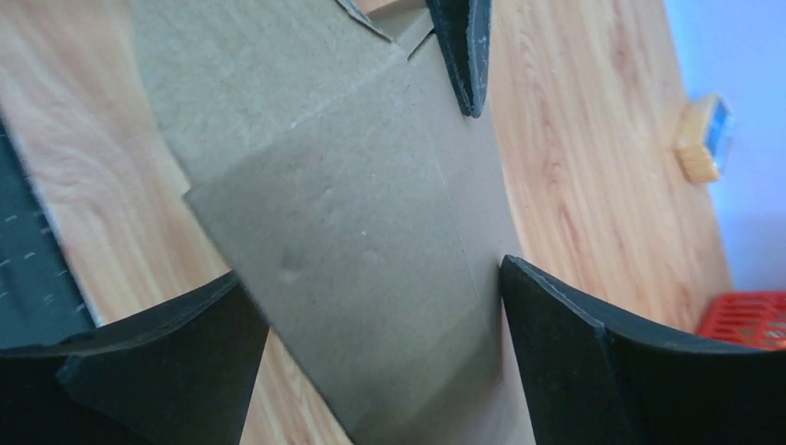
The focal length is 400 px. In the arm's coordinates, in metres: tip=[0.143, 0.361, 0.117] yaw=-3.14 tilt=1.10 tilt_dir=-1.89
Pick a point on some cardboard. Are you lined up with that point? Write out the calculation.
Cardboard: pixel (348, 201)
Spot straight below the gripper: (373, 268)
Error right in the image ≈ -0.040 m
Error up in the image ≈ 0.012 m
Image right, in the arm's axes = (cos(yaw), sin(yaw)) = (cos(-3.14), sin(-3.14)) = (-1.000, -0.002)
Image up, in the arm's axes = (-sin(yaw), cos(yaw)) = (0.002, -1.000)
Move = error right × image right + error up × image up = -0.040 × (-1.000, -0.002) + 0.012 × (0.002, -1.000) = (0.040, -0.012) m
Target = tip + move = (0.143, 0.361) + (0.040, -0.012) = (0.183, 0.349) m
Distance to move = √(0.040² + (-0.012)²) = 0.042 m
Lined up (within 0.02 m)? 0.042 ≥ 0.02, so no
